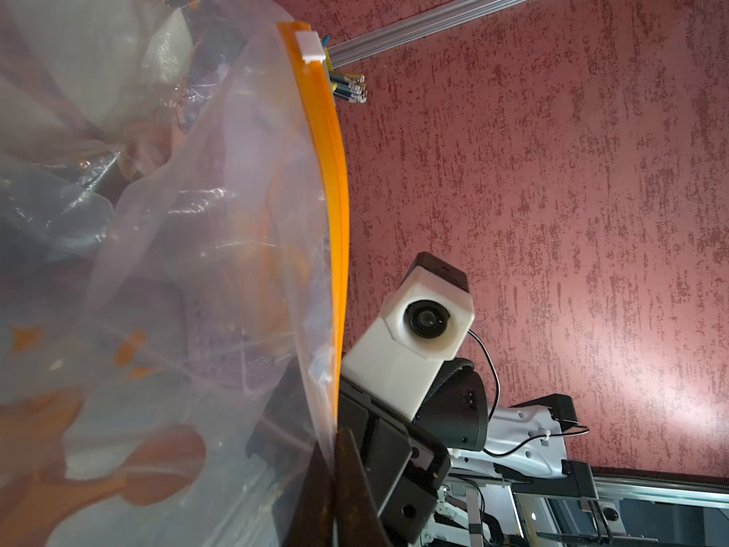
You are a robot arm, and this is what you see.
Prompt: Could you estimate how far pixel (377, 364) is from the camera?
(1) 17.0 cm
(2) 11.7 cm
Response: (1) 17.0 cm

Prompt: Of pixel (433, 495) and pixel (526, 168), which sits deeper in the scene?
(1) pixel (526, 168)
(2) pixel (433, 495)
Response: (1) pixel (526, 168)

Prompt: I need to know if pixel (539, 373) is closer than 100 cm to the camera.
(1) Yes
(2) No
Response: (1) Yes

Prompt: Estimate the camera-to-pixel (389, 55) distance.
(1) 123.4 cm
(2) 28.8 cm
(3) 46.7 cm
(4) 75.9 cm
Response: (4) 75.9 cm

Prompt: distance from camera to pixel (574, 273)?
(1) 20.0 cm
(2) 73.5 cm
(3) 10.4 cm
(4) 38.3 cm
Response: (2) 73.5 cm

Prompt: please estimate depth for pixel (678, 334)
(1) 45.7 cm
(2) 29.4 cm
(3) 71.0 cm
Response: (3) 71.0 cm

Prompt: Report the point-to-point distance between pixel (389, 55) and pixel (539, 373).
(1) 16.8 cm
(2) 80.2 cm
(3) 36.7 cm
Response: (2) 80.2 cm

